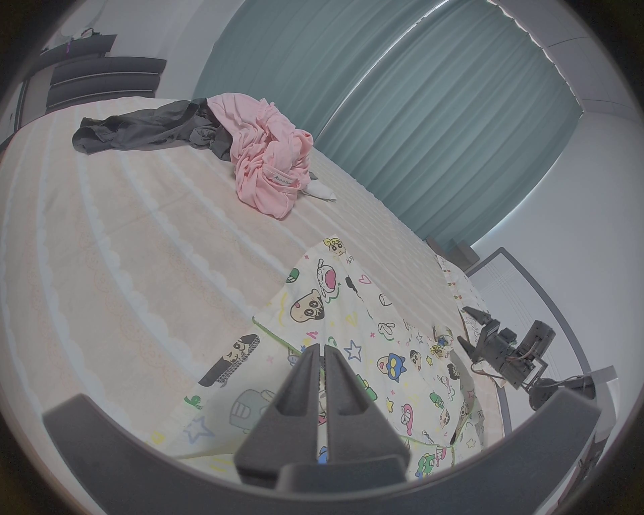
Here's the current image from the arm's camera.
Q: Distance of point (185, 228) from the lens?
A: Depth: 182 mm.
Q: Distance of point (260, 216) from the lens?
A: Depth: 283 mm.
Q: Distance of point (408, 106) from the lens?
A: Depth: 943 mm.
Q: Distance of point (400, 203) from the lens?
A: Depth: 1347 mm.
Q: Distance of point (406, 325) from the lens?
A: Depth: 288 mm.
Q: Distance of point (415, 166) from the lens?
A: Depth: 1162 mm.
